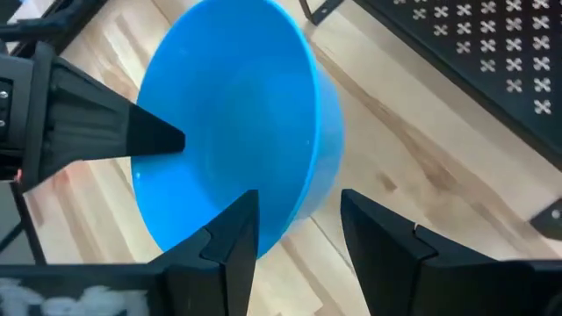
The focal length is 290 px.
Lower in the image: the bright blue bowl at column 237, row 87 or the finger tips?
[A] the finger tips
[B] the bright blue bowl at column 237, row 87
[A] the finger tips
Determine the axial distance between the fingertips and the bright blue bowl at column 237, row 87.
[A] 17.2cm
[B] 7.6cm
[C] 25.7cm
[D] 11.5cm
[B] 7.6cm
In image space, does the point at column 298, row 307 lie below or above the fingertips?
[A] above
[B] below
[B] below
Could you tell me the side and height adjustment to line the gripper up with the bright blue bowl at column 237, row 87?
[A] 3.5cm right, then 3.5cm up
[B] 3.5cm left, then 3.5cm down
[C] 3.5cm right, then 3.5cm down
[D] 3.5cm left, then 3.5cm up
[D] 3.5cm left, then 3.5cm up
